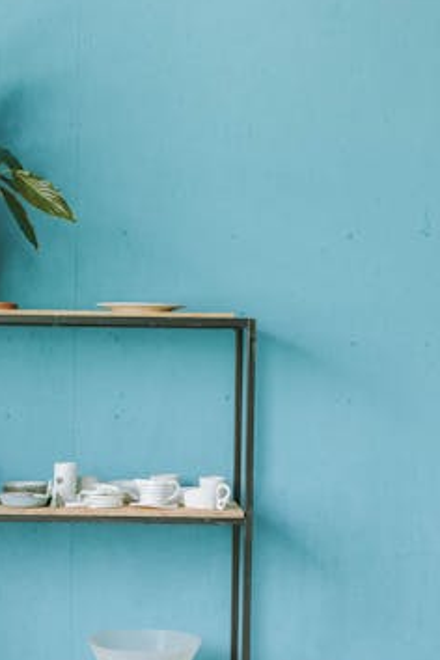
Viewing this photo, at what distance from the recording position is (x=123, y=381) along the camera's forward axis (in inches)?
134

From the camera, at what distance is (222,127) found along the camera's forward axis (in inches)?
135

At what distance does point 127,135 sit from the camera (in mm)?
3408

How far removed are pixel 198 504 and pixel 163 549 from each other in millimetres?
316

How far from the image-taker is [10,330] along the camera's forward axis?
3372 mm

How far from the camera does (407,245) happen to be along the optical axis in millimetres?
3472

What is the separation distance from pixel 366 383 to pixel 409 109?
757 millimetres

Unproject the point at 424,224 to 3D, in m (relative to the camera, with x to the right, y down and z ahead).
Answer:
(0.56, -0.29, 3.48)

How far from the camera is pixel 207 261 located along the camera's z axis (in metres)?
3.42

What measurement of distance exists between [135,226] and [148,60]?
45 centimetres

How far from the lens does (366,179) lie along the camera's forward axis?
346 centimetres

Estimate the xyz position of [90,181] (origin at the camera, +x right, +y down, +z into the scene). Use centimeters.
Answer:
(-35, -40, 340)

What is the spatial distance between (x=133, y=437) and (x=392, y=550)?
78 centimetres

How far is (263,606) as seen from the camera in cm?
340

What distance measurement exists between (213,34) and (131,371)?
0.95 m

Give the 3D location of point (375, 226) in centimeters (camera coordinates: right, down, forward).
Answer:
(42, -28, 346)

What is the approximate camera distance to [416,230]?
3475 millimetres

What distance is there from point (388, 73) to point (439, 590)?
142 cm
